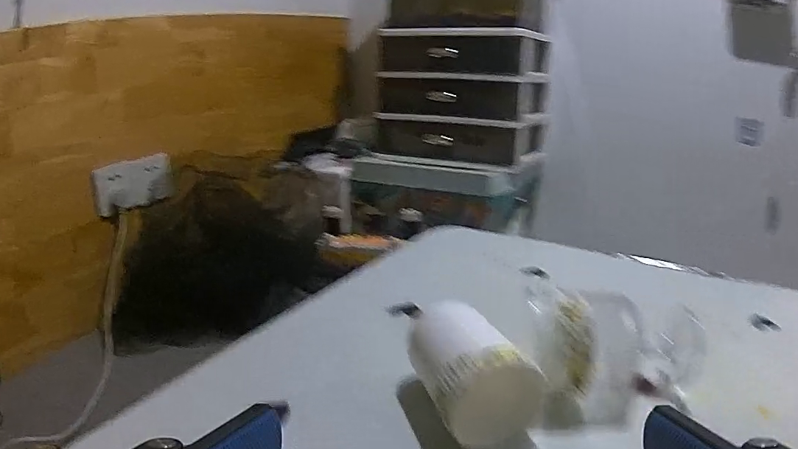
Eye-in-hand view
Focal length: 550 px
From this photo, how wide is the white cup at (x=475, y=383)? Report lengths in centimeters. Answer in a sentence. A gripper closing on the white cup at (x=475, y=383) needs an opening of about 5.7 centimeters.
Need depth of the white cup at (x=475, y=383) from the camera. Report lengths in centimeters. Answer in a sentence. The range from the camera to the white cup at (x=475, y=383) is 29.2 centimeters.
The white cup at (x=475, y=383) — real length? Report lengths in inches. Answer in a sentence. The longest visible dimension of the white cup at (x=475, y=383) is 4.0 inches.
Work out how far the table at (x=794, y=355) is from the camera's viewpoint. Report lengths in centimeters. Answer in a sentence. From where the picture was taken, the table at (x=794, y=355) is about 41.6 centimeters away.
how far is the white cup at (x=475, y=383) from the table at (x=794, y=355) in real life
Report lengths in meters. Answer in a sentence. Between the table at (x=794, y=355) and the white cup at (x=475, y=383), the distance is 0.310 meters.
